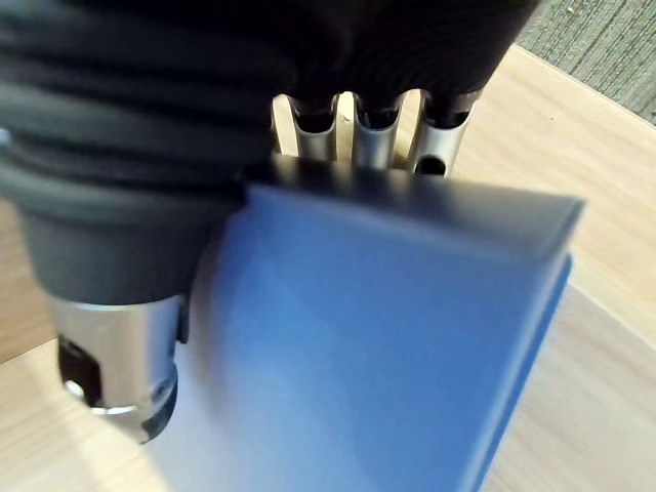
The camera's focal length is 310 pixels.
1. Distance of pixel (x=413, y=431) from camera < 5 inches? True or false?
True.
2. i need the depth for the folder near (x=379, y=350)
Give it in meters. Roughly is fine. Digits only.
0.06
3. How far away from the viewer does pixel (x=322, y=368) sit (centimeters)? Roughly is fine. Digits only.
9
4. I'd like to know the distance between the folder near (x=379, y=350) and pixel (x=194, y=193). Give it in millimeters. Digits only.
49
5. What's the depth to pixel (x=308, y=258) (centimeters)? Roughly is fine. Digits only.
6
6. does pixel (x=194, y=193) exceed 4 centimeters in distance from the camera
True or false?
True.
